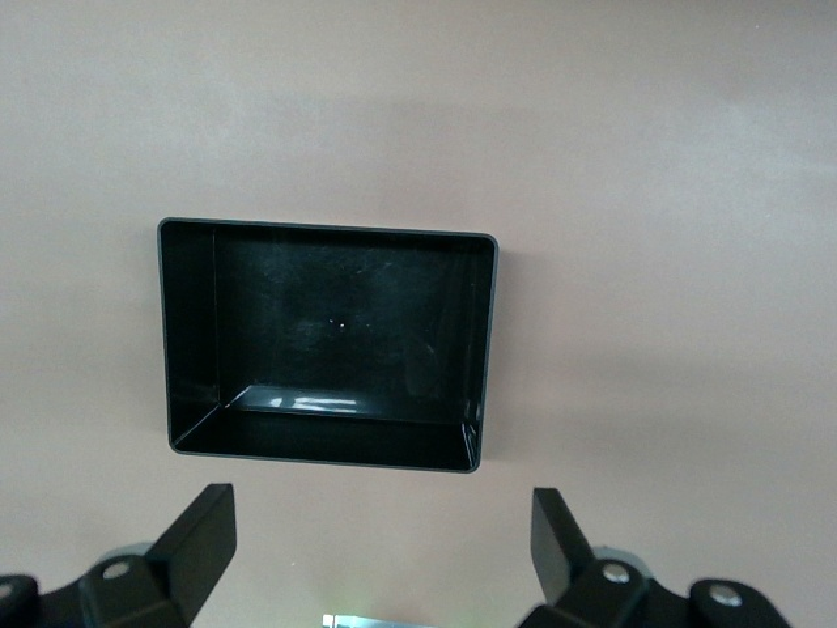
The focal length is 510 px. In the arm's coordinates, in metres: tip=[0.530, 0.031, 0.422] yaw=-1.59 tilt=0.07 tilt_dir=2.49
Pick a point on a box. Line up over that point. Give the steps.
Box: pixel (323, 343)
Spot straight below the gripper: (424, 305)
Offset right in the image ≈ -0.117 m
Offset up in the image ≈ -0.045 m
Image right, in the arm's axes = (cos(yaw), sin(yaw)) = (cos(-1.59), sin(-1.59)) = (-0.019, -1.000)
Image up, in the arm's axes = (-sin(yaw), cos(yaw)) = (1.000, -0.019)
Move = offset right × image right + offset up × image up = -0.117 × (-0.019, -1.000) + (-0.045) × (1.000, -0.019) = (-0.043, 0.118) m
Target = tip + move = (0.530, 0.031) + (-0.043, 0.118) = (0.487, 0.149) m
Length of the move = √((-0.043)² + 0.118²) = 0.126 m
Already lined up (within 0.02 m)? 0.126 ≥ 0.02, so no
